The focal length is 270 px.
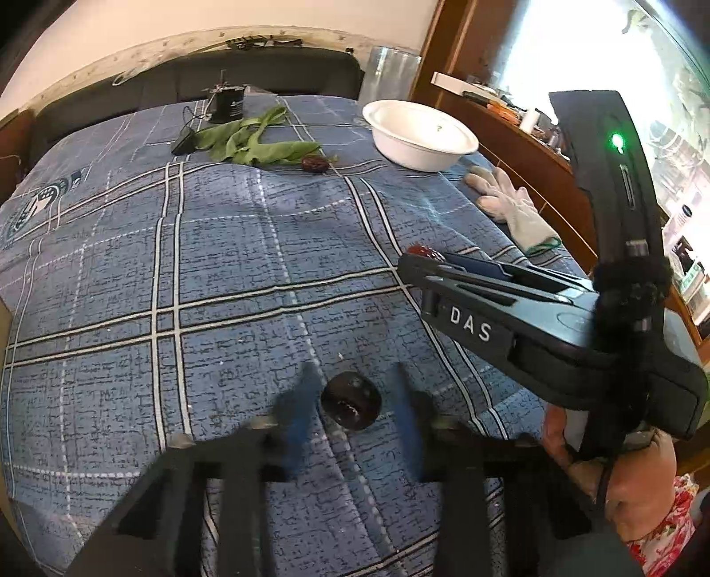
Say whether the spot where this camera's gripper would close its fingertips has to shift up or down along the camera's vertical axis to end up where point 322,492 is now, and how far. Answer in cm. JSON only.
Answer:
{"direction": "down", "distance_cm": 4.7}

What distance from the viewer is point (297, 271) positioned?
16.6 cm

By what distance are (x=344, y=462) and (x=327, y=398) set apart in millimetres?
31

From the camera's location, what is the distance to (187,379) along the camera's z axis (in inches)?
4.36

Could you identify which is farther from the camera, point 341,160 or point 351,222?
point 341,160

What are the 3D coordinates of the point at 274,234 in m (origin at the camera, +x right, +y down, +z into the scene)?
(-0.054, -0.044, 0.179)

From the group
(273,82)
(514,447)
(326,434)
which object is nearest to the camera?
(514,447)

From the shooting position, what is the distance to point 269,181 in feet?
0.644

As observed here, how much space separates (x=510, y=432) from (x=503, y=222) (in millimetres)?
228

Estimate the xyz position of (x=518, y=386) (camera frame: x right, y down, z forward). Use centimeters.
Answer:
(10.7, 5.7, 14.8)

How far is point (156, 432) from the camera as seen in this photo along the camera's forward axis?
9.0 cm

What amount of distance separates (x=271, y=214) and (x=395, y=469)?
0.186 m

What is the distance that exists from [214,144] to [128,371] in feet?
0.862

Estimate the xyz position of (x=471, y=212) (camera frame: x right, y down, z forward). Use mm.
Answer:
(120, -88, 251)

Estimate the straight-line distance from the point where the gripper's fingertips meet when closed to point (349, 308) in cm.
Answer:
3.9

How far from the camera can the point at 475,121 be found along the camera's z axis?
0.673 metres

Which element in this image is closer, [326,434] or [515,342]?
[515,342]

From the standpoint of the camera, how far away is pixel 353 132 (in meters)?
0.339

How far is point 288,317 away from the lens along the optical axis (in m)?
0.145

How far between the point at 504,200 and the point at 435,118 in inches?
6.69

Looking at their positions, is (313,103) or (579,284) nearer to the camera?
(579,284)

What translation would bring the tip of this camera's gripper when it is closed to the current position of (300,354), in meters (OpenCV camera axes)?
(-0.026, -0.007, 0.003)

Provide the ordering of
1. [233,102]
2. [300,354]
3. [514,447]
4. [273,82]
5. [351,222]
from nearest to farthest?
[514,447]
[300,354]
[351,222]
[233,102]
[273,82]

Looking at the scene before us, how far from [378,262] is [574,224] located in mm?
567

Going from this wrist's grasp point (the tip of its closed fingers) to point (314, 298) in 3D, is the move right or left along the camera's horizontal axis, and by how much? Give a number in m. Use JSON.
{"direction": "left", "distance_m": 0.022}

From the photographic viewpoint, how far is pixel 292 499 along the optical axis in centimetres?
8.9

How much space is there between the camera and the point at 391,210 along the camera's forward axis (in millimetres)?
201
